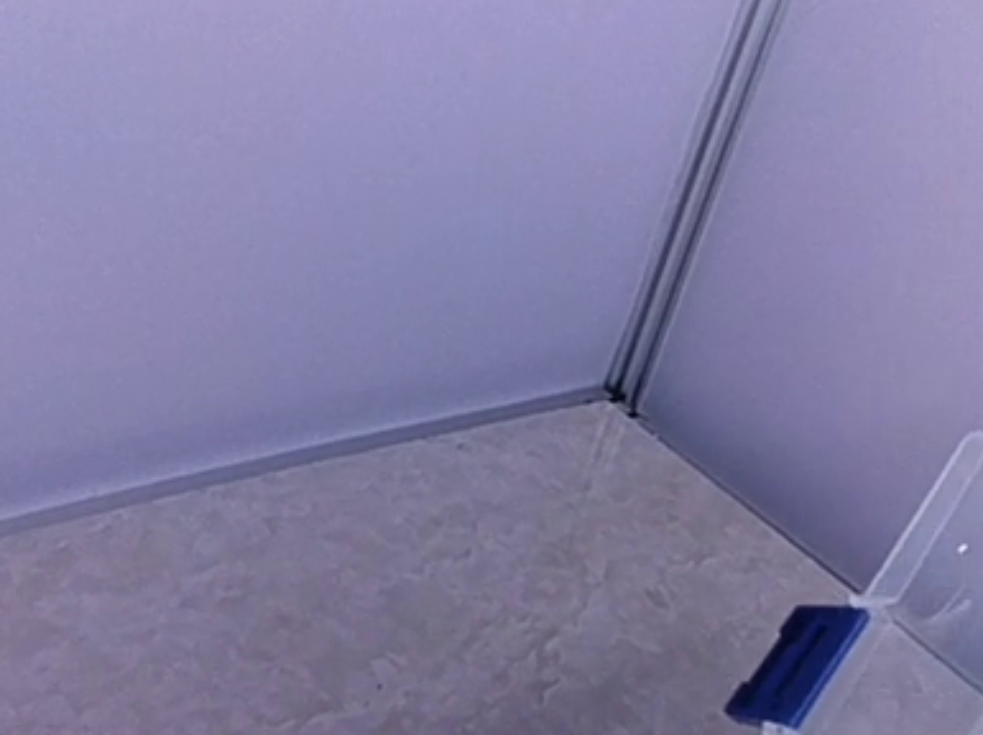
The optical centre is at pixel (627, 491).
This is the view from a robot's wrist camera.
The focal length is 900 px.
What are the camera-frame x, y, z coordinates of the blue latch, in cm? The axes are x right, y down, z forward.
3.3, 2.4, 15.2
